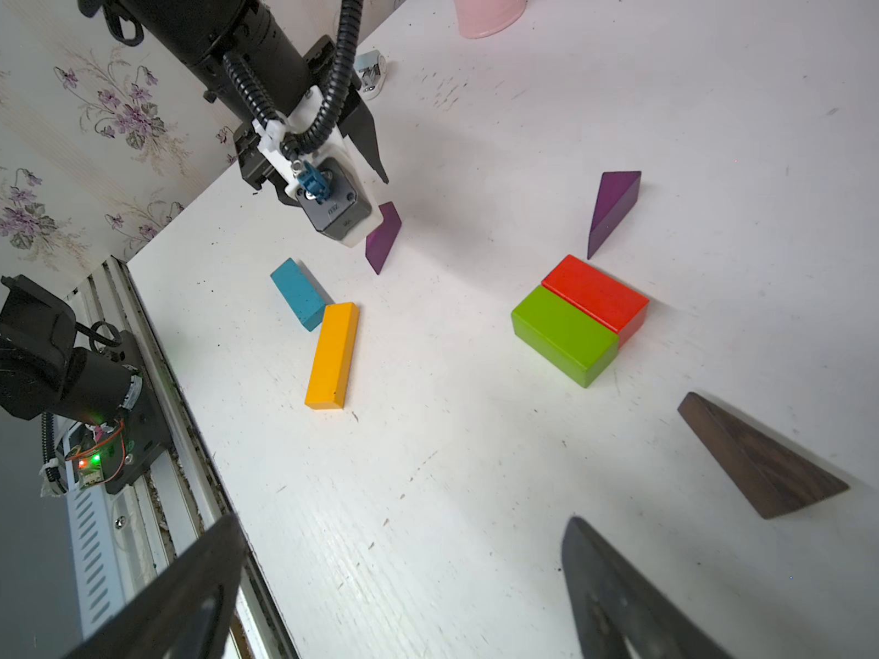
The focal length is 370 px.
Taking depth into account, the red block at column 581, row 284 and the green block at column 555, row 328 are 35 mm apart.
To fit around the red block at column 581, row 284, the fingers should spread 29 mm.
The z-distance from the camera to the green block at column 555, row 328 is 243 mm.
